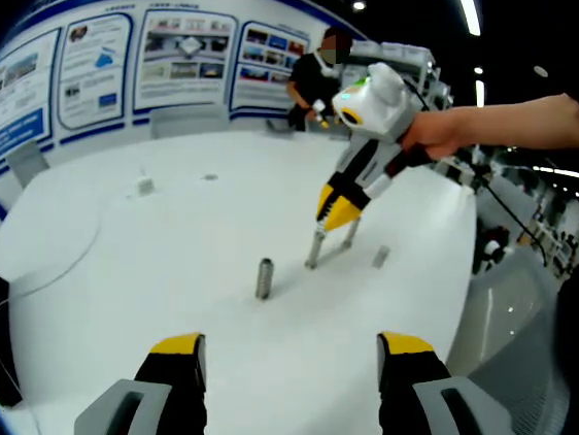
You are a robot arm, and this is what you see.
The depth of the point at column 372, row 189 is 0.22 m.
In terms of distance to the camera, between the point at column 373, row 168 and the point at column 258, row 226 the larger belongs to the point at column 258, row 226.
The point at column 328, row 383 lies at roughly 0.16 m from the camera.
